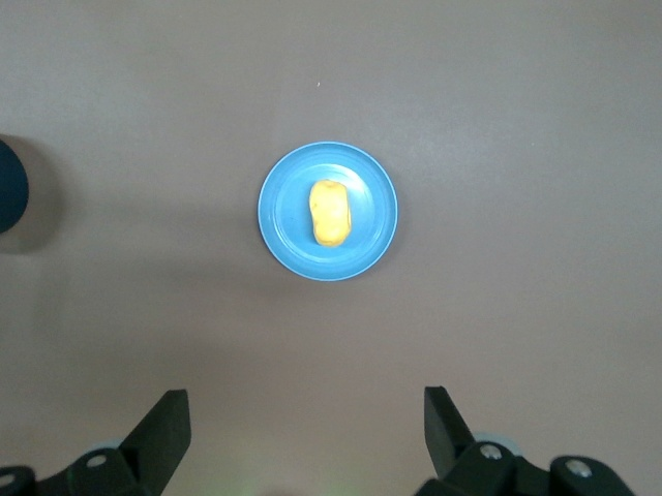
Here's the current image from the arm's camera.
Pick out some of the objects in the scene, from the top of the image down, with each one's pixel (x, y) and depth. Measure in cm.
1. dark blue round object: [13, 179], 55.7 cm
2. blue plate: [284, 218], 57.7 cm

